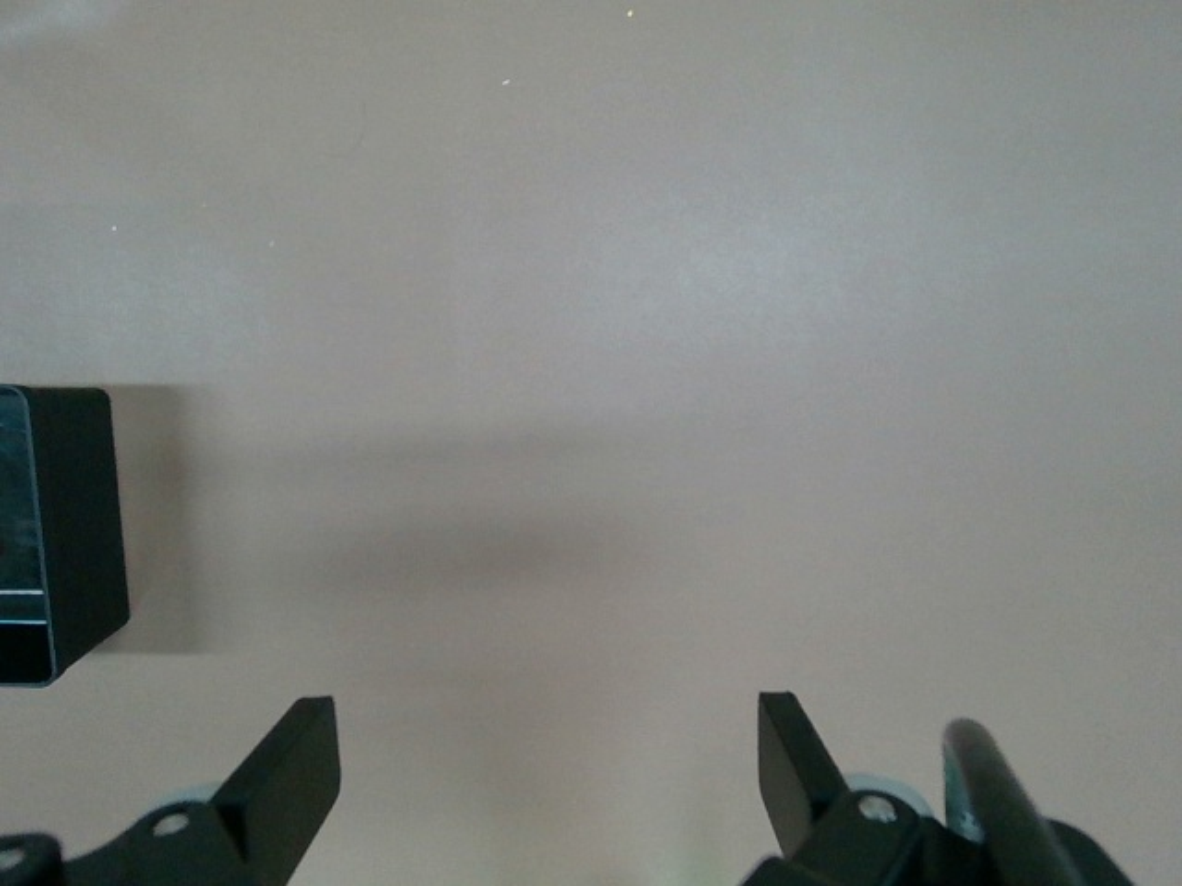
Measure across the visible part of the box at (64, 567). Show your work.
Real span ≈ 22.9 cm
Edge pixels: (64, 388), (64, 672)
Span in pixels = 672 − 388 = 284 px
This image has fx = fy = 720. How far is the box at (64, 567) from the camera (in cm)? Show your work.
Depth = focal length × real span ÷ span in pixels = 720 × 22.9 ÷ 284 = 58.1 cm
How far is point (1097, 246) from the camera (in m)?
0.587
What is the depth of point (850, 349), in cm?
60.7
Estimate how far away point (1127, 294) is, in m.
0.592
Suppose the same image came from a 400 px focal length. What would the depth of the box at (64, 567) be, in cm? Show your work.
Depth = focal length × real span ÷ span in pixels = 400 × 22.9 ÷ 284 = 32.3 cm
